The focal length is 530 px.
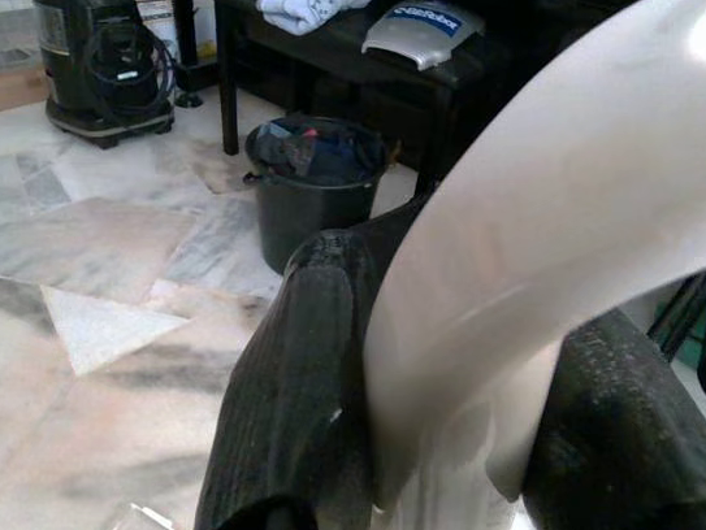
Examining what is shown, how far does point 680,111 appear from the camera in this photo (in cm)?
6.2

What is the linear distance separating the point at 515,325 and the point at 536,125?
0.03 m

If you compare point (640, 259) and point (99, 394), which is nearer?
point (640, 259)

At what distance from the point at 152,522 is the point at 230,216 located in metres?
0.70

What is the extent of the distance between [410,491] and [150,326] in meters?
1.00

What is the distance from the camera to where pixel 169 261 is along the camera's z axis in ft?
3.67

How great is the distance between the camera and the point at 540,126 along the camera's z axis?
76 millimetres

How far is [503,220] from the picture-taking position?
7.8 cm

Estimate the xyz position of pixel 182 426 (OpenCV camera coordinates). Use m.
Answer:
(-0.277, 0.263, 0.860)

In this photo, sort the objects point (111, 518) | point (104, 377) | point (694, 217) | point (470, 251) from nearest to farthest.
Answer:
point (694, 217) < point (470, 251) < point (111, 518) < point (104, 377)

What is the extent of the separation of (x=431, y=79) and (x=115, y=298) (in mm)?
732

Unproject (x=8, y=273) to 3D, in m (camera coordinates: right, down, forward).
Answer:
(-0.679, 0.016, 1.034)

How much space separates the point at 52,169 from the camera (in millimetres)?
1299

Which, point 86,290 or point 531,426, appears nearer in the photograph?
point 531,426

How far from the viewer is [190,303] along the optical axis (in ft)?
3.43

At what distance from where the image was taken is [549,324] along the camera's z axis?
0.08 m

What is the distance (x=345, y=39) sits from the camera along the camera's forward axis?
3.243ft

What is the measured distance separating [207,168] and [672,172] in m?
1.42

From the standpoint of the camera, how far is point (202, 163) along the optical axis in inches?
55.26

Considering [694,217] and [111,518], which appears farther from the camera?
[111,518]

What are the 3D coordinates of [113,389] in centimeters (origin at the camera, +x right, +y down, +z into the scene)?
(-40.3, 20.8, 88.8)

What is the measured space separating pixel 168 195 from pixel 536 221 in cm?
131.2

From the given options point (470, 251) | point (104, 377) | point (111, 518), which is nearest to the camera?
point (470, 251)
